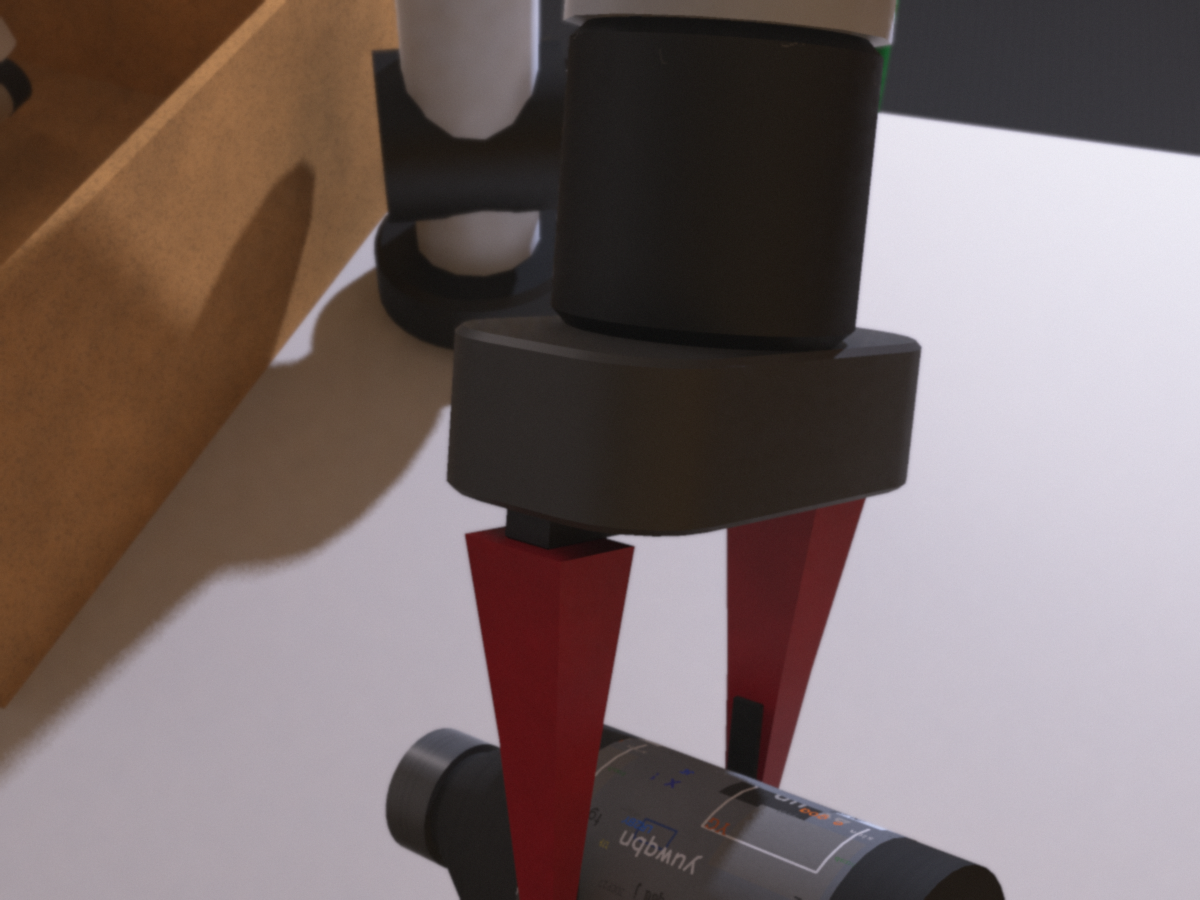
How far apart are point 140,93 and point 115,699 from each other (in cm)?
43.1

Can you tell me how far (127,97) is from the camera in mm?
938

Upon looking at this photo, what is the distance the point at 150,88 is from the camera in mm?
937

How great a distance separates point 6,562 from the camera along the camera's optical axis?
0.624 meters

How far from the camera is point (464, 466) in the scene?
11.33 inches

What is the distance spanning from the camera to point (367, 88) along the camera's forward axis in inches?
31.78

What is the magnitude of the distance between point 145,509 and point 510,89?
0.250m

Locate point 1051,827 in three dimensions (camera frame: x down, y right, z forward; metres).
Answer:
(0.148, 0.177, 0.622)

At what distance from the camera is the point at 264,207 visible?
2.429ft

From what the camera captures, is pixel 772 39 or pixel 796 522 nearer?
pixel 772 39

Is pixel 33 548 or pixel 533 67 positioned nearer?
pixel 33 548

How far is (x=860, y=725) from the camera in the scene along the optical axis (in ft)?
2.141

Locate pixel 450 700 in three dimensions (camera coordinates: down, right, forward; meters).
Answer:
(0.104, -0.062, 0.658)

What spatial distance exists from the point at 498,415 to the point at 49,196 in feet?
2.206

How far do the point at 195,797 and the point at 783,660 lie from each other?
358 mm

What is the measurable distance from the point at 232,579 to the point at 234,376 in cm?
11.1

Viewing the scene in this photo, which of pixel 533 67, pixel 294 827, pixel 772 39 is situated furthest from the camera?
pixel 533 67

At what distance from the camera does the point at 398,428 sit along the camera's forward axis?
0.763 metres

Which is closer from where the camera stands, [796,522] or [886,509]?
[796,522]

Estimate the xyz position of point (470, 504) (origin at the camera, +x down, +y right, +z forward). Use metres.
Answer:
(0.025, -0.060, 0.731)

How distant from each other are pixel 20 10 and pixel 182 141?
34.7cm

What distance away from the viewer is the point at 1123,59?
2326mm

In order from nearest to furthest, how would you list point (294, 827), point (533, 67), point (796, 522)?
point (796, 522) < point (294, 827) < point (533, 67)
